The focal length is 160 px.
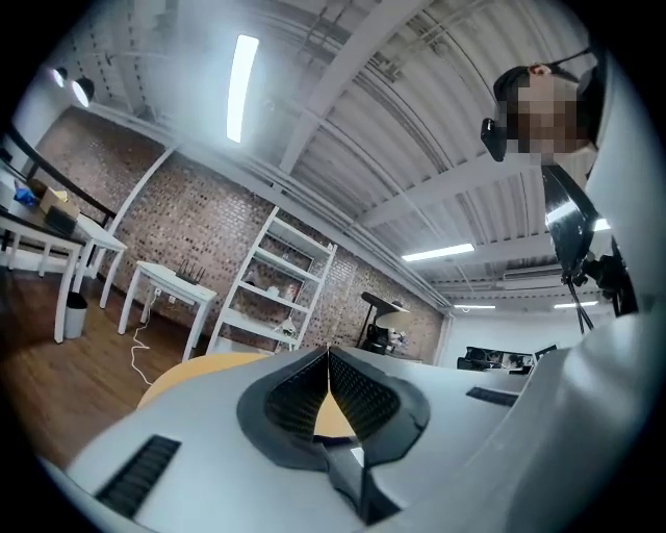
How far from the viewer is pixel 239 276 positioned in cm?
153.3

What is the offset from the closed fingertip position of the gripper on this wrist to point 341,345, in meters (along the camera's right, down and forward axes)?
(0.157, 1.483, 2.674)

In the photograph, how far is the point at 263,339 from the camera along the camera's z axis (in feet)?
6.845

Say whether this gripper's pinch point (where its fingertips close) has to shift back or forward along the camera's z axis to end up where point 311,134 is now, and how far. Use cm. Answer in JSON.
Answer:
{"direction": "forward", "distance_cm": 141.5}

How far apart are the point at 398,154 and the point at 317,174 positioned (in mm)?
1277

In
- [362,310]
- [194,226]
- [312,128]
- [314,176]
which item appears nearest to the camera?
[312,128]

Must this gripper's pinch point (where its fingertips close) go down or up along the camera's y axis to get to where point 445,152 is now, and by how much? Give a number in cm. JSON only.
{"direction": "up", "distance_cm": 132.6}

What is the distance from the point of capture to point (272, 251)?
7.730ft

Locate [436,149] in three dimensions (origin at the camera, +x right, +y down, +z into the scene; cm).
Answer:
(116.4, -129.5, 135.0)

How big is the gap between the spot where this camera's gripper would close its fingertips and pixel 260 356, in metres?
0.765

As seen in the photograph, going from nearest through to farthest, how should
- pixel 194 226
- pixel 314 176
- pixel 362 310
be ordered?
pixel 194 226
pixel 314 176
pixel 362 310

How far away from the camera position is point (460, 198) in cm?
174.8

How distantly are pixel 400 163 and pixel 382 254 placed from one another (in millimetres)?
1845

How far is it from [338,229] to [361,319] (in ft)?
6.132

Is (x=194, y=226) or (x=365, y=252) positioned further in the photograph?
(x=365, y=252)

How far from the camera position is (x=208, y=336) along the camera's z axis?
5.684 ft

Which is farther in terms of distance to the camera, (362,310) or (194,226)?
(362,310)

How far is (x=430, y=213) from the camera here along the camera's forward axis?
88.59 inches

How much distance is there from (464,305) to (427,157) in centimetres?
470.7

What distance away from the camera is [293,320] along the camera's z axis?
2372 millimetres

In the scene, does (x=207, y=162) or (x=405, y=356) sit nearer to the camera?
(x=207, y=162)

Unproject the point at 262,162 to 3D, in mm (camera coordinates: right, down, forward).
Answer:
(-995, -1435, 1897)

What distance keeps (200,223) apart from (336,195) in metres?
2.252

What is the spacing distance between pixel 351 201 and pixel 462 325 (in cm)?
533.1

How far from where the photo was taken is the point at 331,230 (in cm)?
293.0

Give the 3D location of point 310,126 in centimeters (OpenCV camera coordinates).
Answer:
(-23.7, -145.6, 134.2)

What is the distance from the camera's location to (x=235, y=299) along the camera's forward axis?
2.003m
